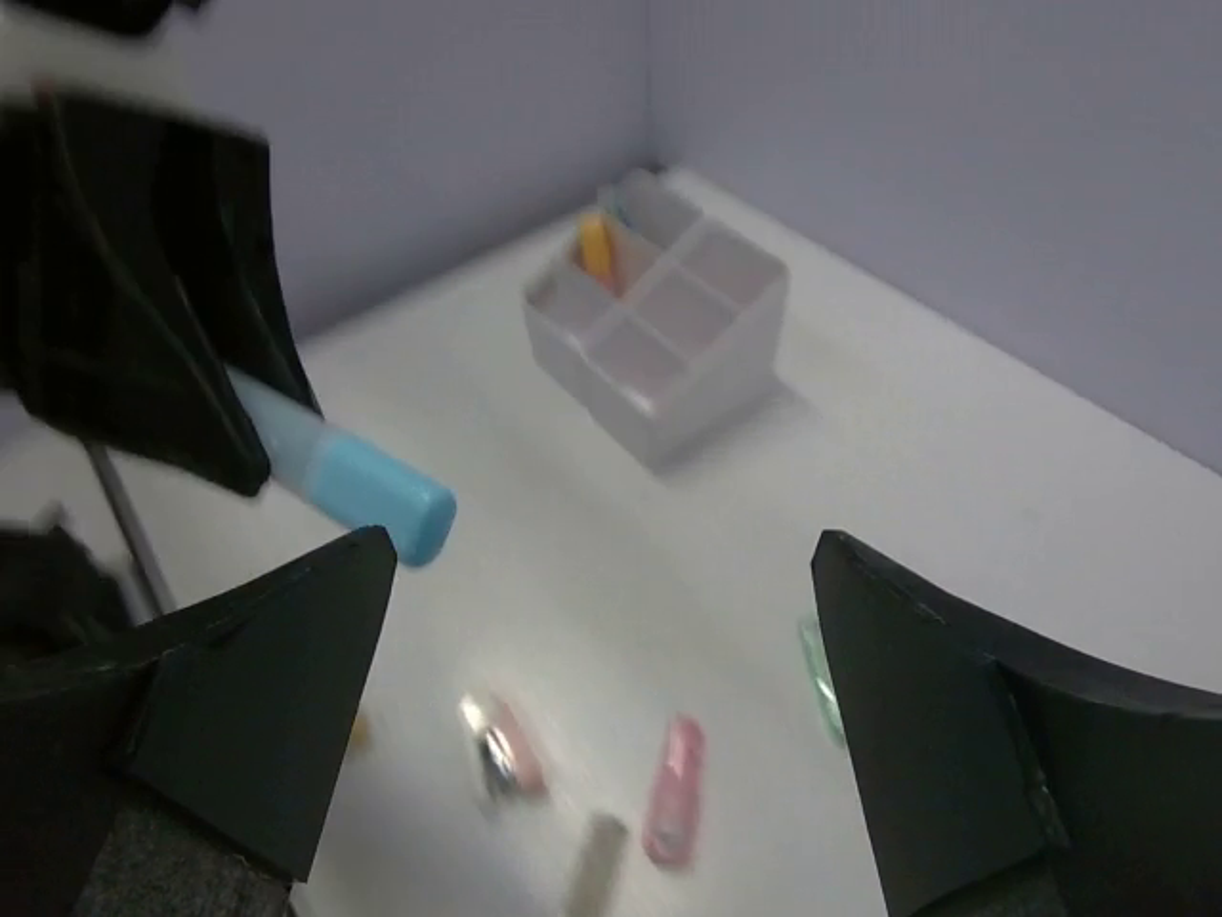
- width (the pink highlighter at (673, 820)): 28 millimetres
